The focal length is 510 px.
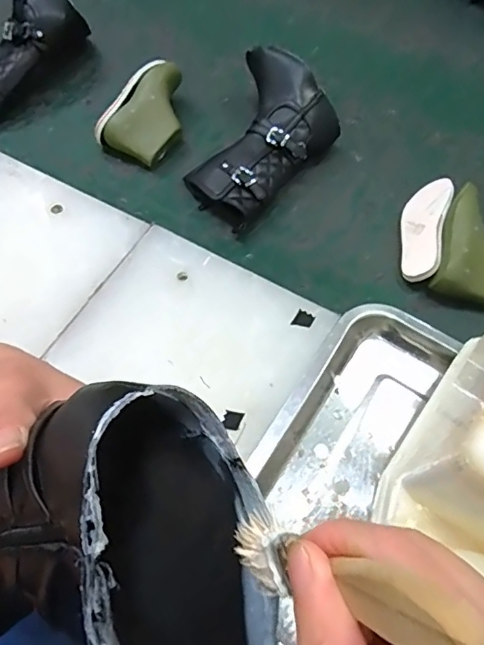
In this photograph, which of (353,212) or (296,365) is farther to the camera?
(353,212)

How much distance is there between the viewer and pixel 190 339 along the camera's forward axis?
44.8 cm

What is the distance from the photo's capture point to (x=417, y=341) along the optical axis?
0.45 meters

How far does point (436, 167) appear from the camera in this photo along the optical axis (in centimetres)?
60.9

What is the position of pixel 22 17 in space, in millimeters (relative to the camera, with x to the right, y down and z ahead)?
(-263, -366, 613)

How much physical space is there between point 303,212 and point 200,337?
21.7 centimetres

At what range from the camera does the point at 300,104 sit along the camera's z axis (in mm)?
582

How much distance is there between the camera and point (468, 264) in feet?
1.67

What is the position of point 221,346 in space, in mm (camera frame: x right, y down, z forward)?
(-18, 21, 448)

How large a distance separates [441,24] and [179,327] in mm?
615

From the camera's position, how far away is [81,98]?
0.65 metres

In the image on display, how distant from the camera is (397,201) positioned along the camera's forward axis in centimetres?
58.6

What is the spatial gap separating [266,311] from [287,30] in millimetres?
472

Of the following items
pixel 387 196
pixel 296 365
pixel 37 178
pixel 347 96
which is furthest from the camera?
pixel 347 96

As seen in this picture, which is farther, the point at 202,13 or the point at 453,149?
the point at 202,13

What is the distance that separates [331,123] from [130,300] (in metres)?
0.32

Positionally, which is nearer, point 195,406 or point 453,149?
point 195,406

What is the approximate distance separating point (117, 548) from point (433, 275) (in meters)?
0.42

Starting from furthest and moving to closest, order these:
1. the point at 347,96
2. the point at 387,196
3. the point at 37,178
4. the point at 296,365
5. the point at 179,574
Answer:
the point at 347,96 → the point at 387,196 → the point at 37,178 → the point at 296,365 → the point at 179,574

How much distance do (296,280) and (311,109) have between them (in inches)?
8.13

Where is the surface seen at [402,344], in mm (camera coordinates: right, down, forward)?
(142, 19, 451)

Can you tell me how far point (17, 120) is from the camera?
2.053ft

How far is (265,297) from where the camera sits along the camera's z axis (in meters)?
0.47
